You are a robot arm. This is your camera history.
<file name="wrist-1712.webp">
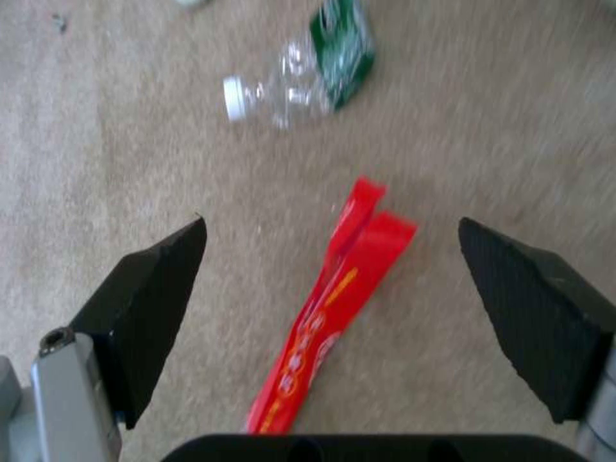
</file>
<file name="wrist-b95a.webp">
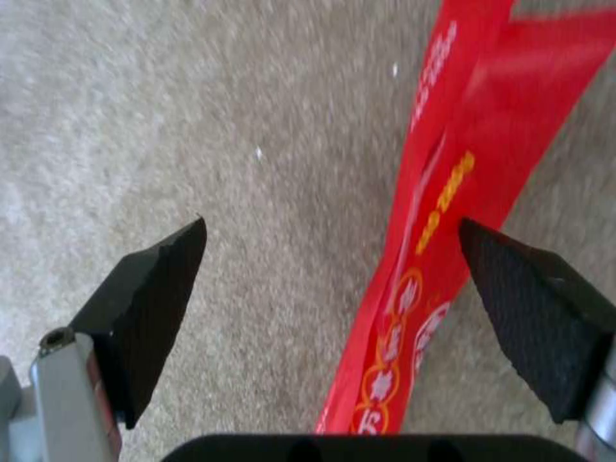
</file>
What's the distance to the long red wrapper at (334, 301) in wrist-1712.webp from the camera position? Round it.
Approximately 25 centimetres.
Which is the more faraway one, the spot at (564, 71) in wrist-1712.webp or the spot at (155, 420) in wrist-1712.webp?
The spot at (155, 420) in wrist-1712.webp is the farther one.
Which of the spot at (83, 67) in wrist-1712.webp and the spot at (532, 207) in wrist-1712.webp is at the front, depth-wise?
Should be the spot at (532, 207) in wrist-1712.webp.
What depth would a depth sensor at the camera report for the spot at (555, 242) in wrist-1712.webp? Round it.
Maybe 21 centimetres.
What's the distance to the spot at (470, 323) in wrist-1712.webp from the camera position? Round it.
Maybe 23 centimetres.
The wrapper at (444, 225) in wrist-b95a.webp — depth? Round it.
Estimated at 12 centimetres.
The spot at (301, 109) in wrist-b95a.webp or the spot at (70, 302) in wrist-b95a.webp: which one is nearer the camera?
I'd say the spot at (301, 109) in wrist-b95a.webp.
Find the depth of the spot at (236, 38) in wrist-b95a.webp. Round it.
Around 18 centimetres.
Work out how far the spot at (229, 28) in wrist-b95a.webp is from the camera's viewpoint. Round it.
Around 18 centimetres.
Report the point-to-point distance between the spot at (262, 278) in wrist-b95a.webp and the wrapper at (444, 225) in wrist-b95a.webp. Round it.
Just about 10 centimetres.
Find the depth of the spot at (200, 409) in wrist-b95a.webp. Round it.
Estimated at 21 centimetres.
